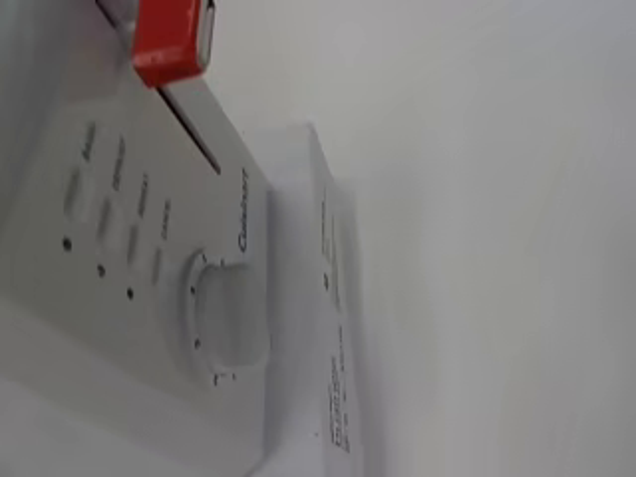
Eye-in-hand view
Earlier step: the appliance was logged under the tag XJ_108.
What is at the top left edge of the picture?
It is a red block-like tip, probably part of the gripper.
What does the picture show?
A close, sideways view of a white Cuisinart appliance with buttons and a dial, next to a plain white surface, with a red-tipped part at the top.
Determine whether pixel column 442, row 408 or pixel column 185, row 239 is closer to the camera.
Pixel column 185, row 239 is nearer the lens.
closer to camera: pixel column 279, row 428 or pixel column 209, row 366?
The closer one is pixel column 209, row 366.
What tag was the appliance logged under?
The appliance was logged under the tag XJ_108.
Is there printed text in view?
Yes, there is.
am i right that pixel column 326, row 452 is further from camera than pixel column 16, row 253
yes
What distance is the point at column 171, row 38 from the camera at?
That's 17.0 cm.
